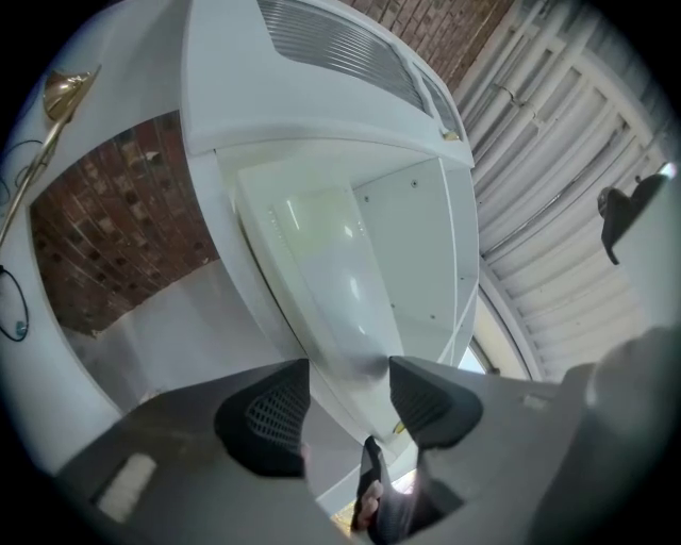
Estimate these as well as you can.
Which one is closer up, point x=208, y=259 or point x=393, y=158?
Point x=393, y=158.
depth from camera for point x=454, y=315
No need to be exact.
12 inches.
I need to know: is point x=427, y=200 over 16 inches from the camera? (Y/N)
N.
Point x=475, y=301 — depth? No need to be exact.
20 inches.
